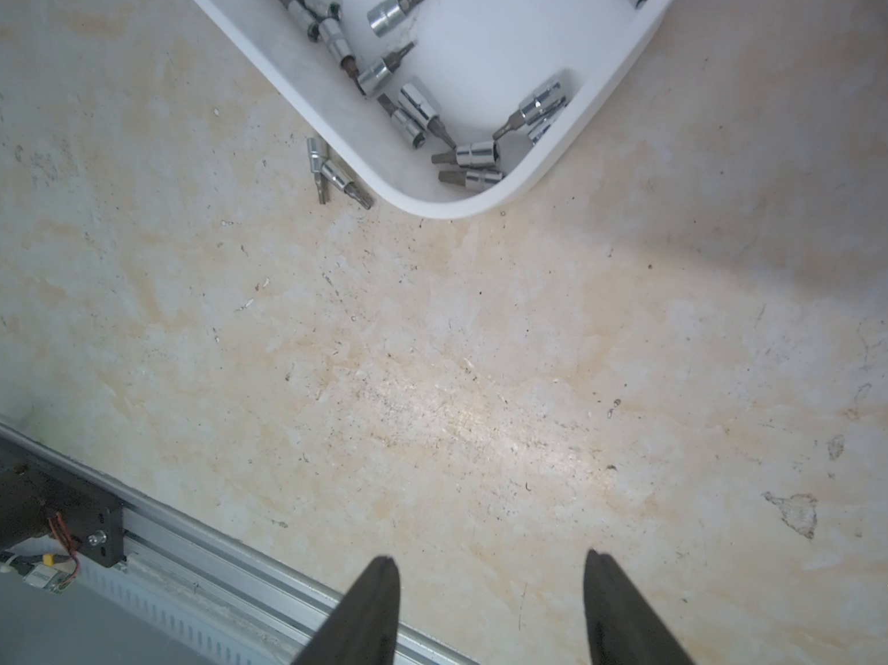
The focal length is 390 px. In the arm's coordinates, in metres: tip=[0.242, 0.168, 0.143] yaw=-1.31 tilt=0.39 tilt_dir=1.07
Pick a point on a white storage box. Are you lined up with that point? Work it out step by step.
White storage box: at (498, 31)
Going straight down, the gripper lands at: (563, 389)
Error right in the image ≈ -0.039 m
Error up in the image ≈ 0.173 m
Image right, in the arm's axes = (cos(yaw), sin(yaw)) = (cos(-1.31), sin(-1.31)) = (0.258, -0.966)
Image up, in the arm's axes = (-sin(yaw), cos(yaw)) = (0.966, 0.258)
Move = error right × image right + error up × image up = -0.039 × (0.258, -0.966) + 0.173 × (0.966, 0.258) = (0.157, 0.082) m
Goal = tip + move = (0.242, 0.168) + (0.157, 0.082) = (0.399, 0.250) m
Length of the move = √(0.157² + 0.082²) = 0.177 m
Lined up (within 0.02 m)? 0.177 ≥ 0.02, so no
